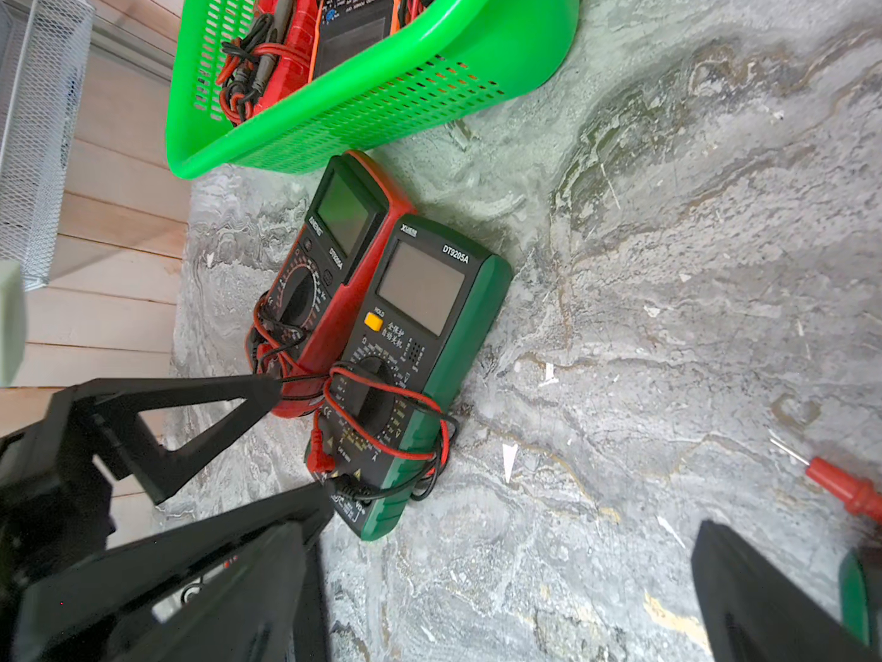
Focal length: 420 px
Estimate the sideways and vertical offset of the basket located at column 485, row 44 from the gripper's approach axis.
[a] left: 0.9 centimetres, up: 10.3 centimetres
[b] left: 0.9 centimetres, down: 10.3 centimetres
[a] left: 0.9 centimetres, up: 10.3 centimetres

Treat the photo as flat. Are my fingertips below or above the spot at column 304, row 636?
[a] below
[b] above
[b] above

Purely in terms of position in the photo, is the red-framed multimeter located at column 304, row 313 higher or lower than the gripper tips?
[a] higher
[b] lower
[a] higher

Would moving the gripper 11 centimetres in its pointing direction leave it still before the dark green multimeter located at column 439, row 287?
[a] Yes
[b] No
[a] Yes

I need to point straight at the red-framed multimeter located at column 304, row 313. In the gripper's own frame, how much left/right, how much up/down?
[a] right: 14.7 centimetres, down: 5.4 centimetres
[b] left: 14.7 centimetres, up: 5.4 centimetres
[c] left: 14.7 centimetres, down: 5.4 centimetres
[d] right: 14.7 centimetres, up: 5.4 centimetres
[c] left: 14.7 centimetres, down: 5.4 centimetres

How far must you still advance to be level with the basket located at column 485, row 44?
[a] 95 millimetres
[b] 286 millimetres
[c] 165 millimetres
[c] 165 millimetres

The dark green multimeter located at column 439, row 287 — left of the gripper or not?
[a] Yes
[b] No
[a] Yes

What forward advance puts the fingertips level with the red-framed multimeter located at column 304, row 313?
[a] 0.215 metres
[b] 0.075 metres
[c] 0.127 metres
[a] 0.215 metres

